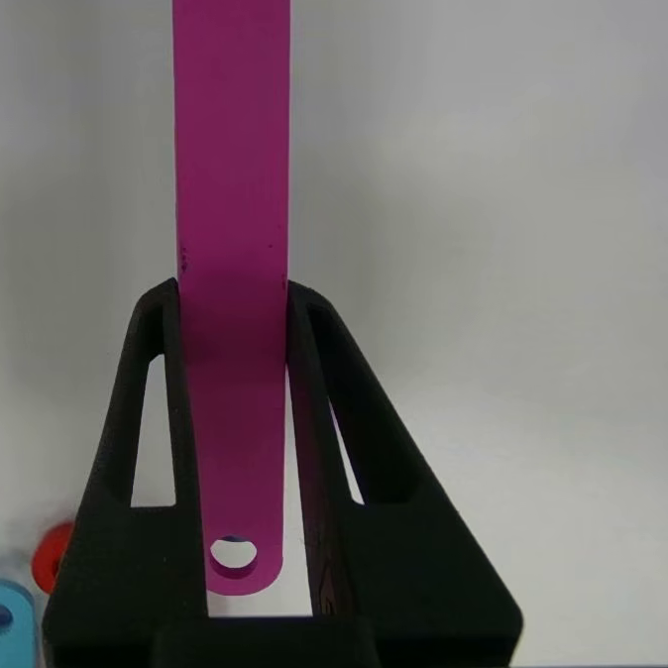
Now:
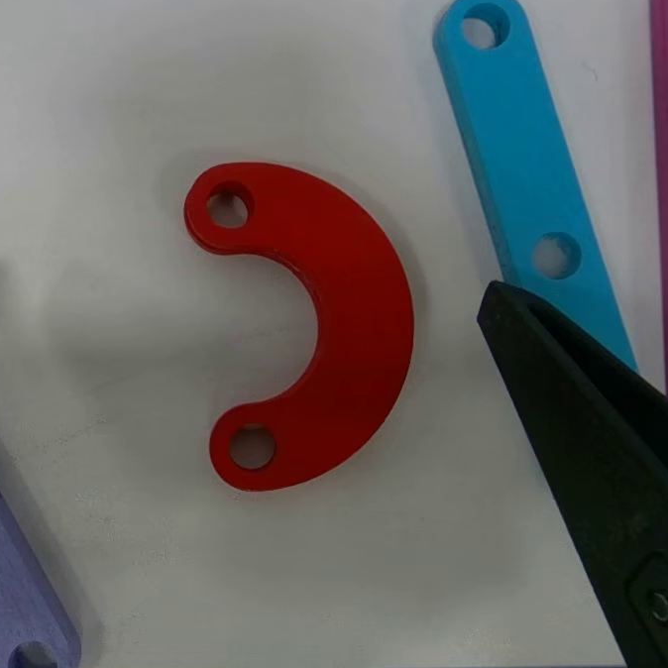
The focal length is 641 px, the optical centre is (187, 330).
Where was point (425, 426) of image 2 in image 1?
out of view
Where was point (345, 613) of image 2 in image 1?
out of view
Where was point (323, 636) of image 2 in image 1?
out of view
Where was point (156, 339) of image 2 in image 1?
out of view
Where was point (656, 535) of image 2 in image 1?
on the gripper
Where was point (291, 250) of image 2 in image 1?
out of view
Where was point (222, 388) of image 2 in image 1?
out of view
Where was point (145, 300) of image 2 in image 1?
out of view
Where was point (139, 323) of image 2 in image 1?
out of view
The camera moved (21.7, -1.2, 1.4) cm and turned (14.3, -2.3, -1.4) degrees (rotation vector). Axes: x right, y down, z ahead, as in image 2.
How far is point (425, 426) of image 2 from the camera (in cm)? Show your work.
Match in image 1: out of view, so can't triangulate
Depth ≈ 14.0 cm
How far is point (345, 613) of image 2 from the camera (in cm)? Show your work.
Match in image 1: out of view, so can't triangulate
Depth ≈ 13.7 cm
